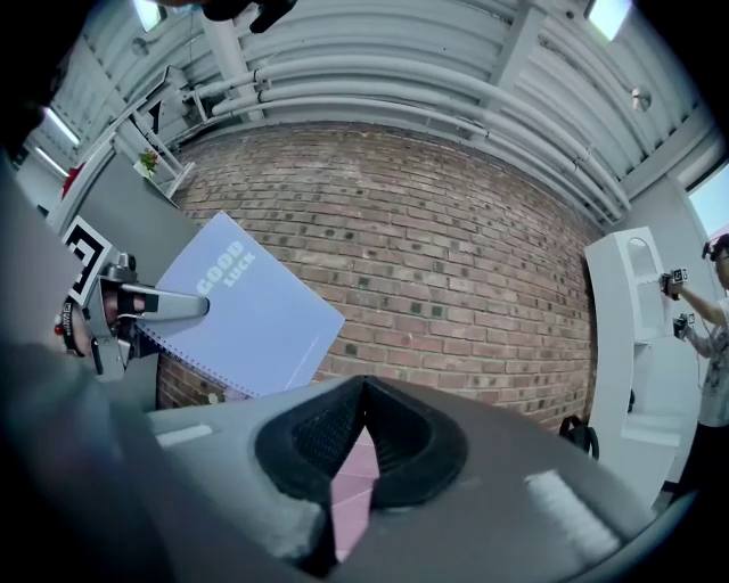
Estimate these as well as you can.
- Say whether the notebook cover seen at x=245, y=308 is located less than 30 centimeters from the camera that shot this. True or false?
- true
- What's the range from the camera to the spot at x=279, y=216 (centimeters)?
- 67.2 centimeters
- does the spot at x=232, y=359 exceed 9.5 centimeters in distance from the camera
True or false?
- true
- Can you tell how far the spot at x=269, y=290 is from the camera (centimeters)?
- 21.0 centimeters
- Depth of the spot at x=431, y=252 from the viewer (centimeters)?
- 65.1 centimeters
